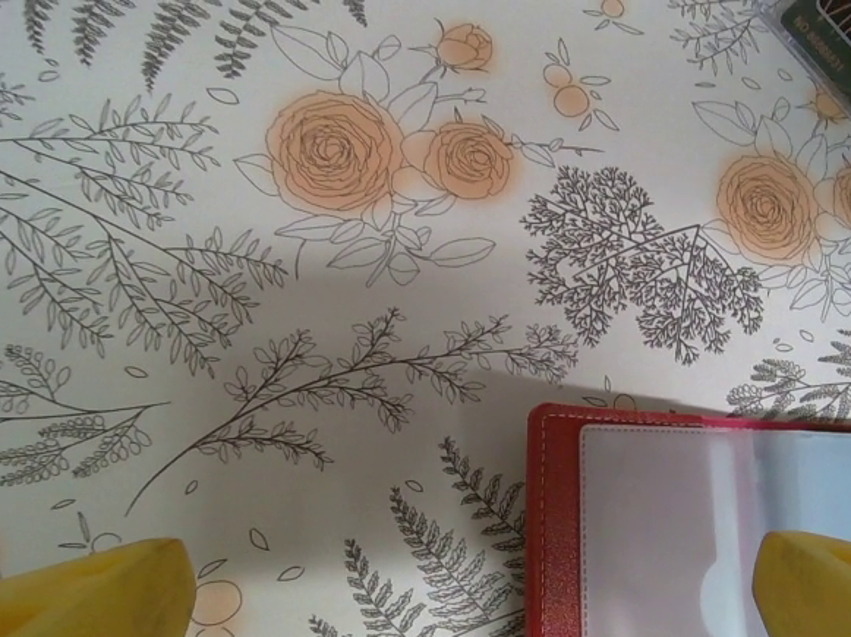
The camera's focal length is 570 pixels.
approach-axis distance from the fingertips to the wallet - 0.057 meters.
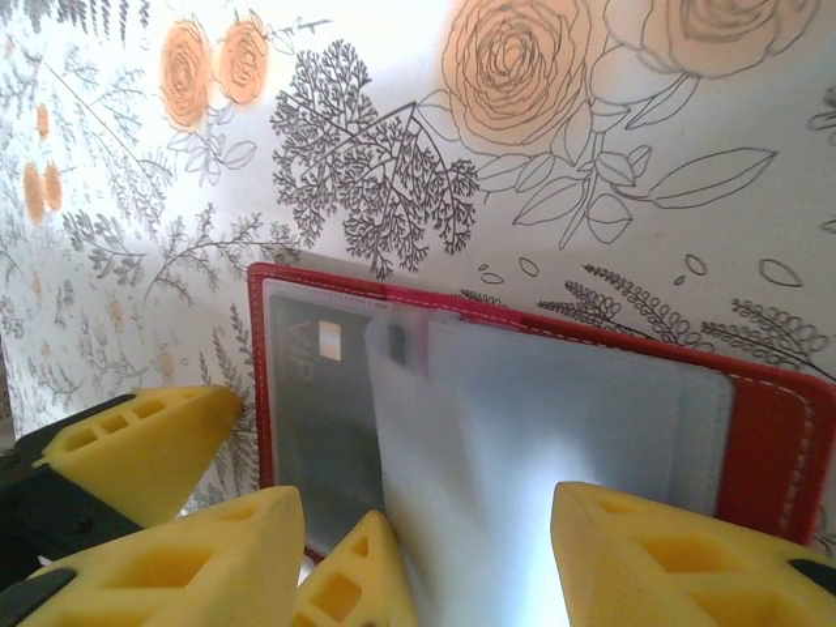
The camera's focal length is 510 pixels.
approach-axis distance from the fingertips to the black credit card - 0.062 meters.
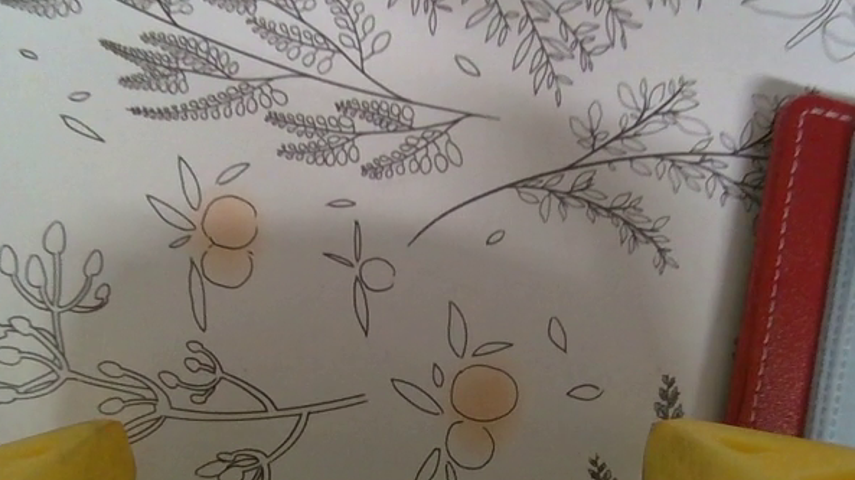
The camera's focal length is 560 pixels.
approach-axis distance from the fingertips to the red card holder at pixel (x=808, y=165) - 0.031 meters.
